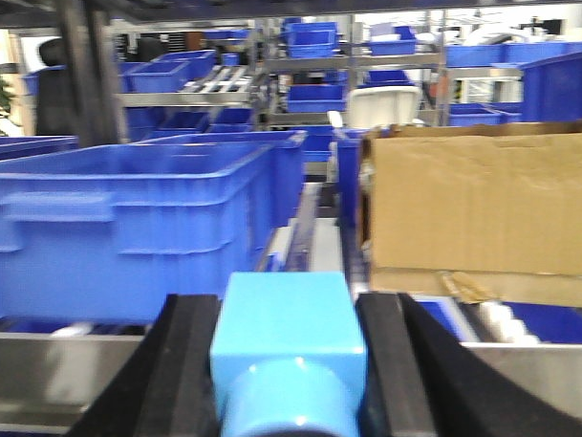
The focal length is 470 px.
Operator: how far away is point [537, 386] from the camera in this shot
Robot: Roughly 426mm.
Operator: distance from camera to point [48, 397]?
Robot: Roughly 469mm.
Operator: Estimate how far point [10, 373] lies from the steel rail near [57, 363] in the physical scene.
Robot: Roughly 43mm.
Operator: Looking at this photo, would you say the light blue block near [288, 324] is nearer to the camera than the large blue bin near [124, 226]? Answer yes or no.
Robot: Yes.
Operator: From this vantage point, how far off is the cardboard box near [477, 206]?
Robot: Roughly 524mm.
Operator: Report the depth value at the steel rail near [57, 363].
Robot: Roughly 474mm.
